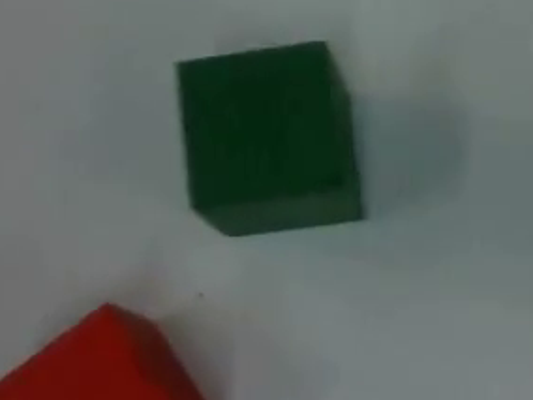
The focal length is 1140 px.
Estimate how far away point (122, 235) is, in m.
0.40
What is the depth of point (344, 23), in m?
0.41
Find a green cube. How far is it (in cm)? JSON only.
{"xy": [269, 126], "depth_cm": 35.0}
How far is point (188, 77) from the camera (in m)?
0.36
